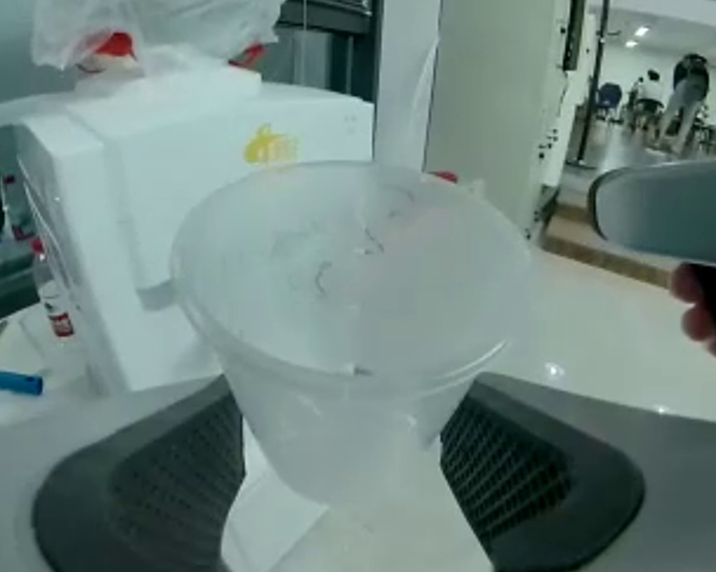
Range to the spot at (625, 224)? -> about 4.0 inches
What is the Euclidean distance between the spot at (175, 130) and the spot at (625, 224)? -> about 8.8 inches
What's the range from the camera to the spot at (594, 316)? -> about 54.5 inches
Is the distance from the camera to the spot at (137, 335) smaller than the distance from the camera to the spot at (175, 130)? -> no
Give the depth of the spot at (121, 184) relative to the camera. -> about 6.7 inches
Would you say the spot at (71, 276) is behind the spot at (441, 43), depth-wise, from the camera's view? -> no
